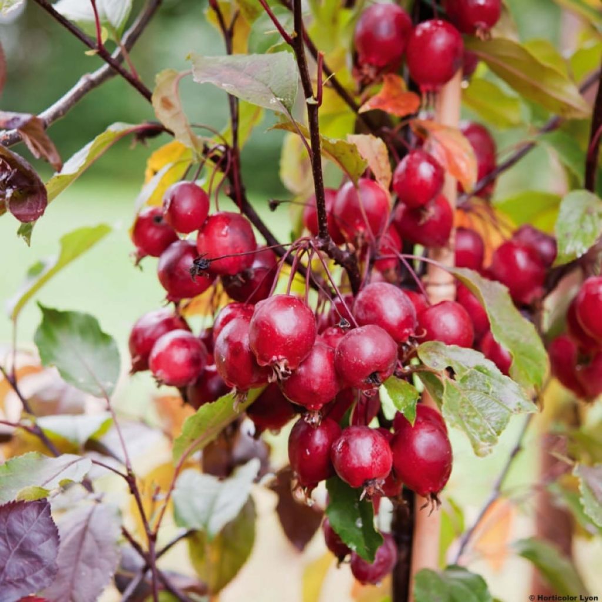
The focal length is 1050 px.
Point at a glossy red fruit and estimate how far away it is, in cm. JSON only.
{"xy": [282, 333], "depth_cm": 33.4}
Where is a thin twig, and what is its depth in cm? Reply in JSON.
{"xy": [494, 491], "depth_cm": 54.3}
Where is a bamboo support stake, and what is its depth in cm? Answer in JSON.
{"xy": [439, 293], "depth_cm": 42.5}
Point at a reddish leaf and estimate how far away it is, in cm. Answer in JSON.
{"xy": [294, 511], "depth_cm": 48.6}
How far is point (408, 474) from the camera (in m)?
0.359
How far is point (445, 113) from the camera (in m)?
0.441
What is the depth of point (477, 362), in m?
0.356
